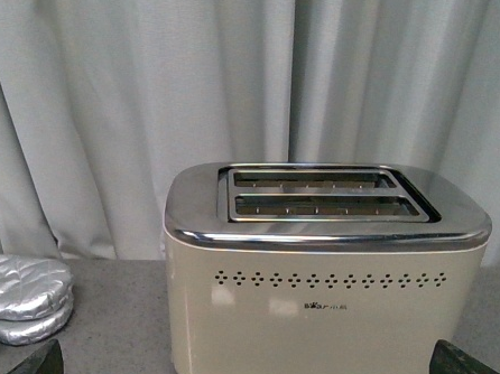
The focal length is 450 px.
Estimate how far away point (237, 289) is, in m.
0.34
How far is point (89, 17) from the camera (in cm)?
48.6
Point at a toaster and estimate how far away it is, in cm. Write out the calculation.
Position in the image: (318, 277)
Endpoints: (167, 282), (471, 282)
Size in the image = 471 − 167 = 304 px
Physical size ≈ 23.6 cm
Depth = focal length × physical size ÷ size in the image = 450 × 23.6 ÷ 304 = 34.9 cm
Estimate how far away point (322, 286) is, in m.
0.33
